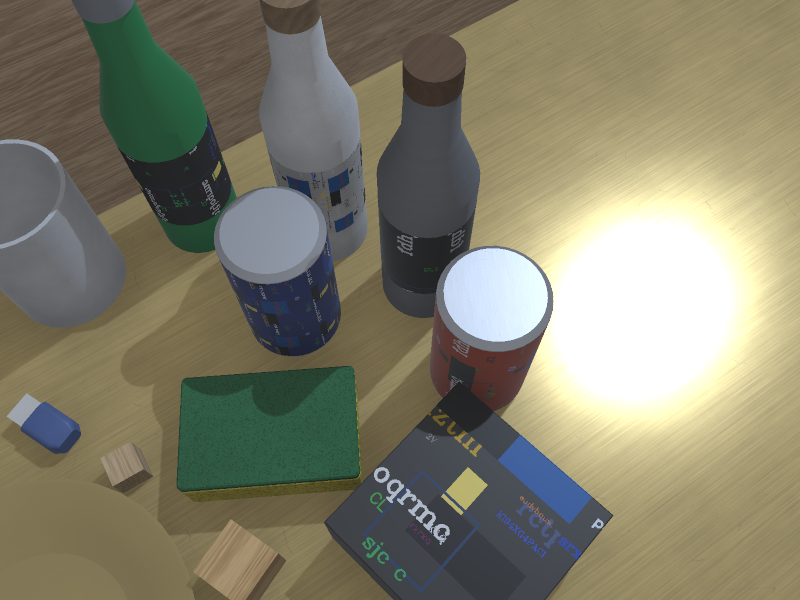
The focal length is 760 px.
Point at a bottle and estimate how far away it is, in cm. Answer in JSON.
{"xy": [426, 177], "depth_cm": 40.9}
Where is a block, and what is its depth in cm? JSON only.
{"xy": [239, 564], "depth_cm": 44.6}
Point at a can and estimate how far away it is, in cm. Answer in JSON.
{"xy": [280, 268], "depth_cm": 43.3}
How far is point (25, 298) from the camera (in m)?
0.507
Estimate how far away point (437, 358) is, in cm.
47.7
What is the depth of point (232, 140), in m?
1.120
